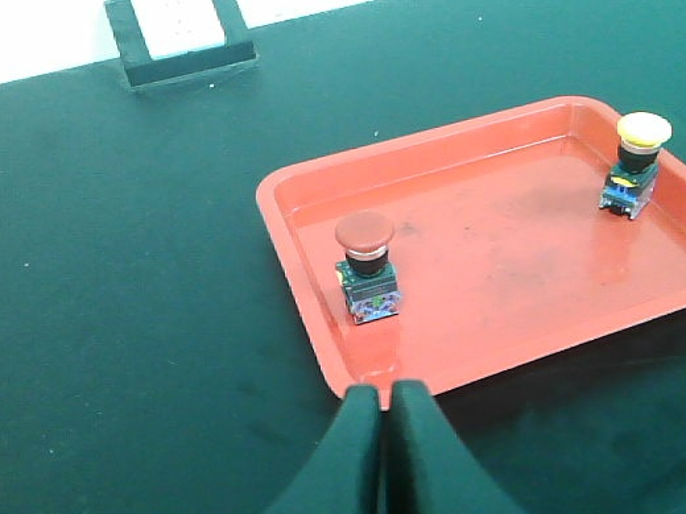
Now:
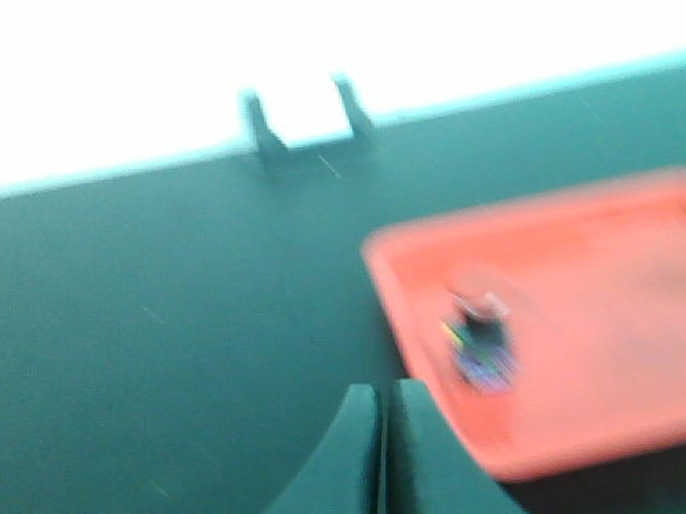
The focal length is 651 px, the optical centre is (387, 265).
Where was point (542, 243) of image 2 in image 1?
[427, 165]
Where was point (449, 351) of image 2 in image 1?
[338, 286]
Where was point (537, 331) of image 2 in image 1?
[422, 260]
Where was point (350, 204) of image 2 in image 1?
[230, 124]
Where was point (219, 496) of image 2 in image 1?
[115, 455]
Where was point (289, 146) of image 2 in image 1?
[157, 56]
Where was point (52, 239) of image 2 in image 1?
out of view
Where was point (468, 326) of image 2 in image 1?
[357, 266]
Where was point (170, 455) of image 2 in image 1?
[59, 416]
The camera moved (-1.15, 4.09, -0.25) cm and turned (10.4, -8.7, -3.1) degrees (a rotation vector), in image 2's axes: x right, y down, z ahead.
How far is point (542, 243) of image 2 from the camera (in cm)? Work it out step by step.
Match in image 1: (427, 165)
Lens distortion: small
Without the rotation = (427, 165) rotated by (-10.4, 8.7, 3.1) degrees = (529, 288)
Parallax in y = 288 - 243 = 45 px
Pixels from centre = 288 - 265 = 23 px
Depth = (focal length * move down - pixels from centre * move ahead) / parallax = (651 * 4.09 - 23 * (-0.25)) / 45 = (2662.59 - (-5.75)) / 45 = 2668.34 / 45 = 59.3 cm
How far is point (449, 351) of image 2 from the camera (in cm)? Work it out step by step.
Match in image 1: (338, 286)
Lens distortion: small
Without the rotation = (338, 286) rotated by (-10.4, 8.7, 3.1) degrees = (433, 406)
Parallax in y = 406 - 351 = 55 px
Pixels from centre = 406 - 265 = 141 px
Depth = (focal length * move down - pixels from centre * move ahead) / parallax = (651 * 4.09 - 141 * (-0.25)) / 55 = (2662.59 - (-35.25)) / 55 = 2697.84 / 55 = 49.1 cm
